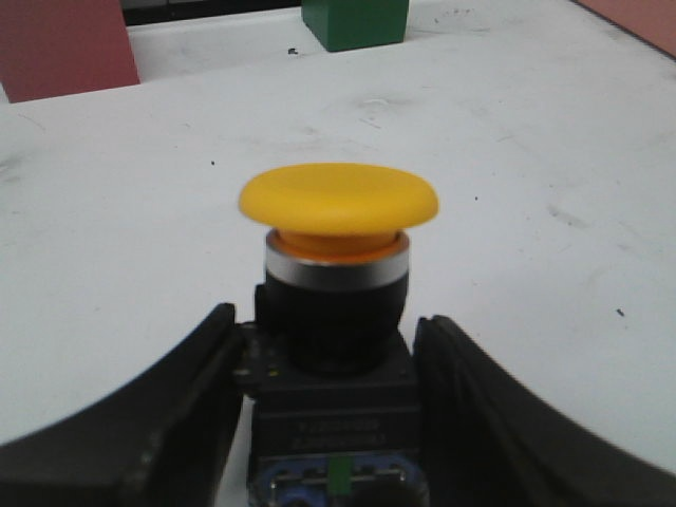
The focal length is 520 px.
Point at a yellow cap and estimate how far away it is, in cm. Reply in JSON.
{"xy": [339, 208], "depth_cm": 9.7}
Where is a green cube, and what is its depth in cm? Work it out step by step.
Pixel: (343, 25)
Edges: (307, 25), (405, 25)
Size in pixels = 405 - 307 = 98 px
Physical size ~ 5.7 cm
Distance from the camera = focal length * physical size / size in pixels = 520 * 5.7 / 98 = 30.2 cm
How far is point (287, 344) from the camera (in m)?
0.11
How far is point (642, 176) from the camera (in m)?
0.22
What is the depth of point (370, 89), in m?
0.27
